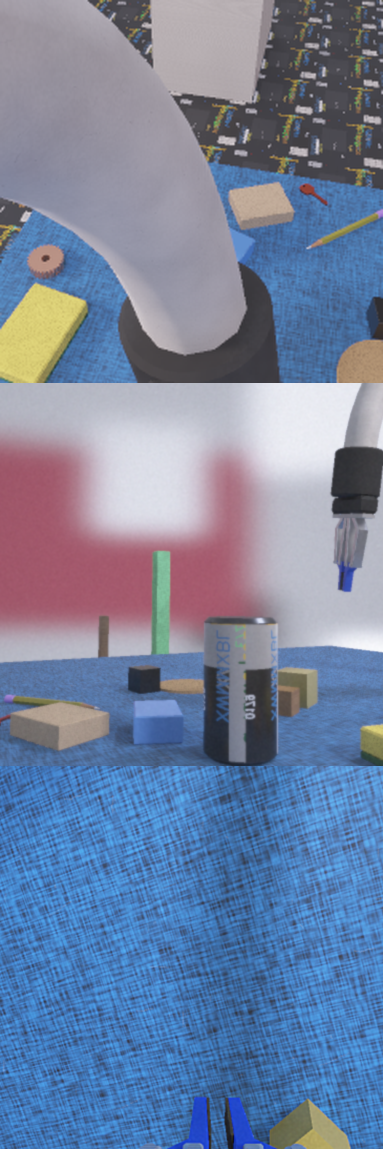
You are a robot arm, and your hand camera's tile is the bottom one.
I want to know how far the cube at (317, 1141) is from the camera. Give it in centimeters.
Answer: Its depth is about 28 cm.
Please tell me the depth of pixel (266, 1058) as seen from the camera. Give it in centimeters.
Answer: It's 33 cm away.
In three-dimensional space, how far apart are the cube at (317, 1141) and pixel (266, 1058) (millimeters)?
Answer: Roughly 72 mm.
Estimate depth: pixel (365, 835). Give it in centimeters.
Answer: 29 cm or so.
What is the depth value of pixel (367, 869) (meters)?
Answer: It's roughly 0.29 m from the lens.
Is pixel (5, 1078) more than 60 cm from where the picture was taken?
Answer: no
